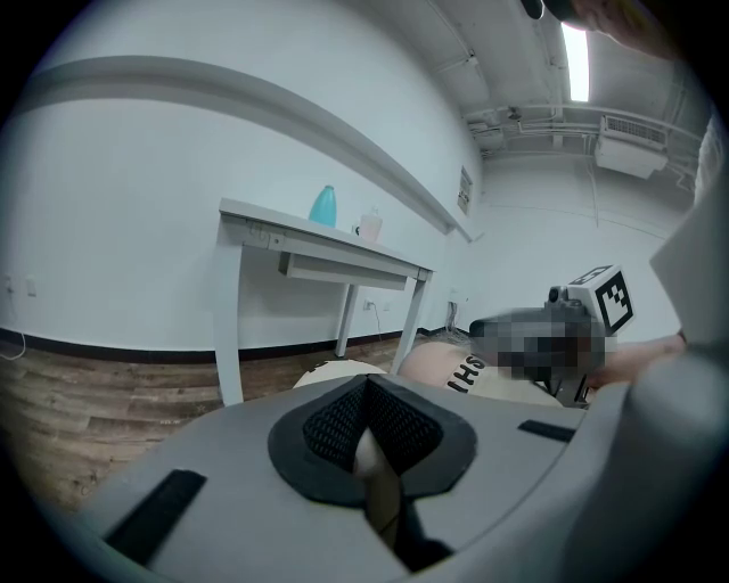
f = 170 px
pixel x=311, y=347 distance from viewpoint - 4 feet
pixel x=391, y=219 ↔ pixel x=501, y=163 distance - 8 feet
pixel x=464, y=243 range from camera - 7 feet
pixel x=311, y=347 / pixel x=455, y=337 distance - 7 feet
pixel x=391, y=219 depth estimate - 4 feet
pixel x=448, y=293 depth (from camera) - 8 feet
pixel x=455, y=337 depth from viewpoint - 8 feet
